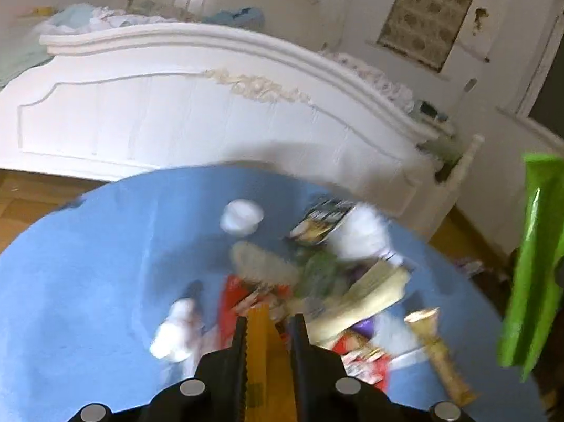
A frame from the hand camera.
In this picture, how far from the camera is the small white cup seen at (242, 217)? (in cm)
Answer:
about 31.2 cm
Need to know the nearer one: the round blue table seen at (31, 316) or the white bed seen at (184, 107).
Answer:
the round blue table
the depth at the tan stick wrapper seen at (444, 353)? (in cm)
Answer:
about 26.7 cm
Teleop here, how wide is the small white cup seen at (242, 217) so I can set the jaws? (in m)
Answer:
about 0.037 m
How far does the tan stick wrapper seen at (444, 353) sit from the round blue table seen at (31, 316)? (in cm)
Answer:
about 34.2 cm
